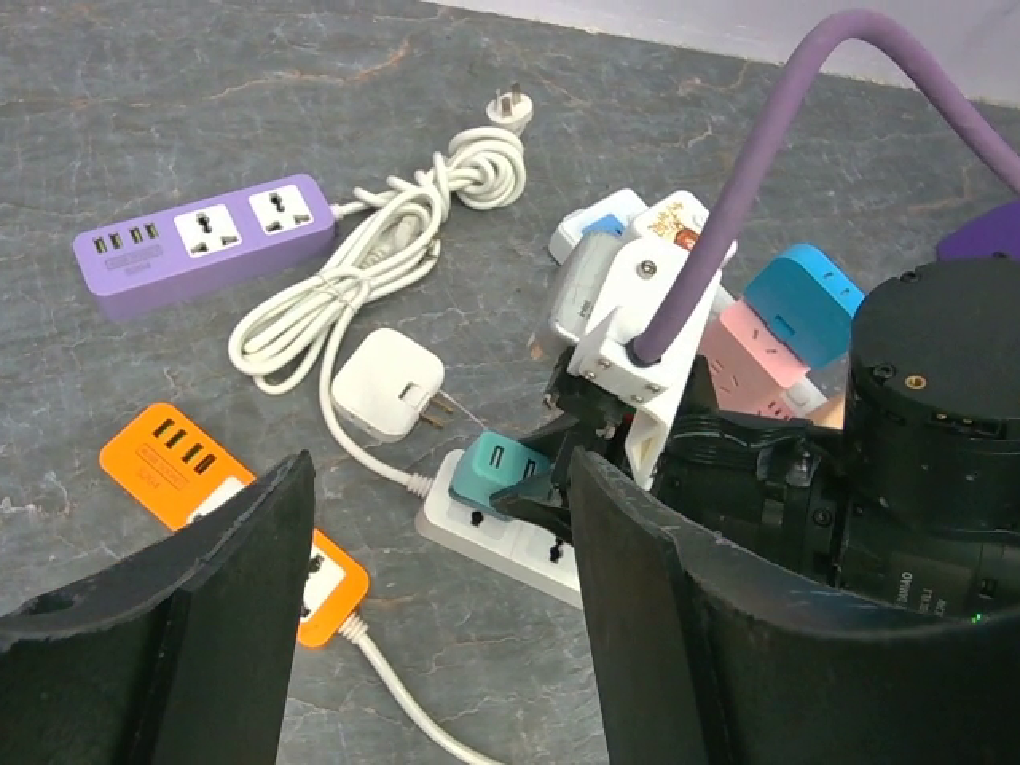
### Does dragging the purple power strip at (176,254) leftward take it away from the middle of the image?
yes

### To centre the purple power strip at (176,254) by trimming the frame, which side should I trim, right or left?
right

